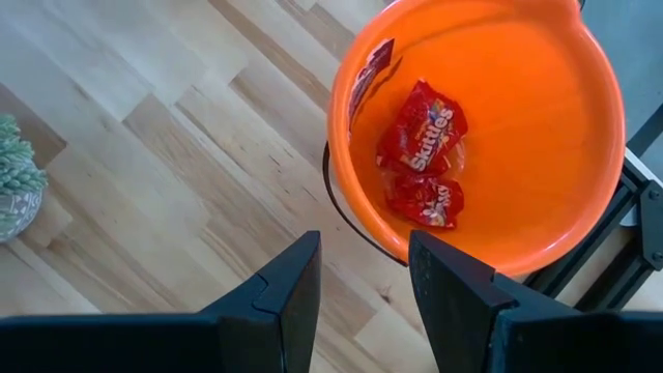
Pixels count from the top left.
Guess how far the orange bucket located at <342, 113> is from the lens. I need it in cm.

Looking through the camera, the orange bucket located at <342, 113> is about 18.0 cm away.

Less than 20 cm between the lens and the point at <280, 187>? Return a boolean.

False

Between the point at <388, 349> and the point at <640, 34>, which is further from where the shot was taken?

Of the two, the point at <640, 34> and the point at <388, 349>, the farther is the point at <640, 34>.

I want to know how far the point at <397, 126> is from the camera. I need it in cm.

The distance between the camera and the point at <397, 126> comes out to 29.9 cm.

Does the point at <333, 262> fall at a range of less than 67 cm from the camera? Return a boolean.

True

